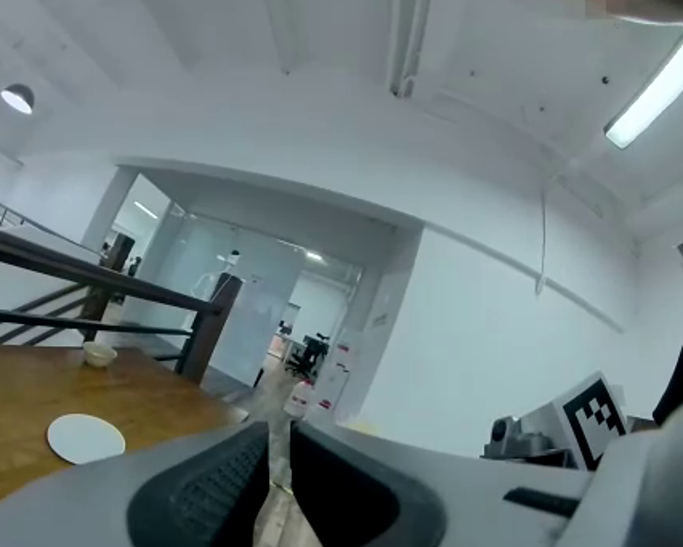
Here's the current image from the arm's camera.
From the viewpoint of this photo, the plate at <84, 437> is 0.23 meters away.
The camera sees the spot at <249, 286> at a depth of 3.65 meters.
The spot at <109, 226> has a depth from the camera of 2.44 meters.
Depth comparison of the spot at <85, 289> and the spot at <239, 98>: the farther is the spot at <239, 98>.
